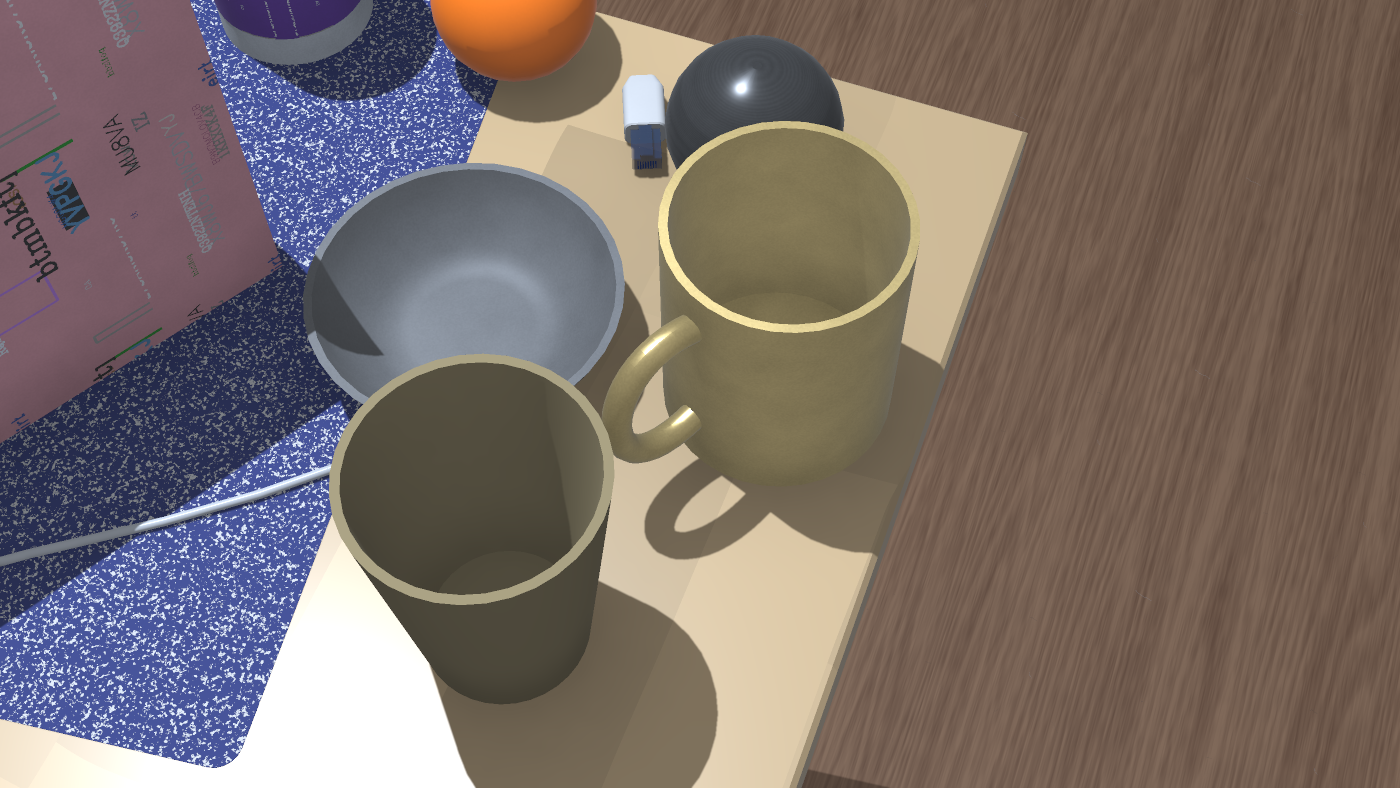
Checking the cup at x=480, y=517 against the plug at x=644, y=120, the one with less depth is the cup.
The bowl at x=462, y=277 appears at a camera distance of 65.9 centimetres.
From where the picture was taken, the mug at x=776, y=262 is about 63.9 centimetres away.
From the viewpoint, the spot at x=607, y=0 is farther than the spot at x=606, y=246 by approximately 138.1 centimetres.
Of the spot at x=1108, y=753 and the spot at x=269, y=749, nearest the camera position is the spot at x=269, y=749.
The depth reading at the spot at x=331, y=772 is 56.5 centimetres.
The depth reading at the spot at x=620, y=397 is 55.0 centimetres.
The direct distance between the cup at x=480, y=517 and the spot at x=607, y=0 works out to 151.3 centimetres.
